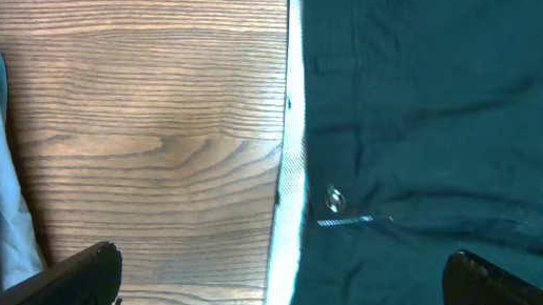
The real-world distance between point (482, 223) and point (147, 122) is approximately 0.29 metres.
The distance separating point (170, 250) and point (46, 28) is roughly 0.21 metres.
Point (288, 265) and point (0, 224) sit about 0.21 metres from each other.
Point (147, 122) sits 0.28 metres from the camera.
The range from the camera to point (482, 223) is 0.28 metres.
